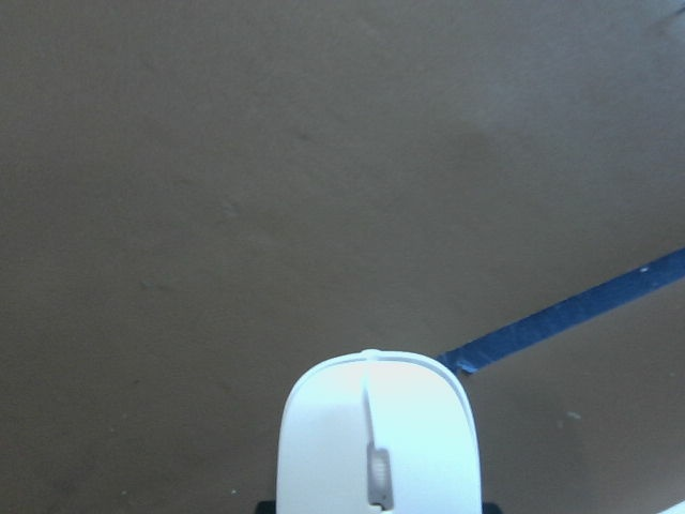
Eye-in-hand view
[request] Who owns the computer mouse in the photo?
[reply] The photo cannot show that.
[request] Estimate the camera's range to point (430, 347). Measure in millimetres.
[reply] I'd estimate 170 millimeters.
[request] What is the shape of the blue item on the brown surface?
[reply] It is a long, narrow, straight band.
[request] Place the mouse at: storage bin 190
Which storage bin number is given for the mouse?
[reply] Storage bin 190.
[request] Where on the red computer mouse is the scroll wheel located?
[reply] The computer mouse is white rather than red, and its scroll wheel lies along the middle.
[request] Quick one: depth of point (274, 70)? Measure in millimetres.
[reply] It's about 165 millimeters away.
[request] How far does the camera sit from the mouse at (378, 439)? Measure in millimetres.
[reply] Maybe 151 millimeters.
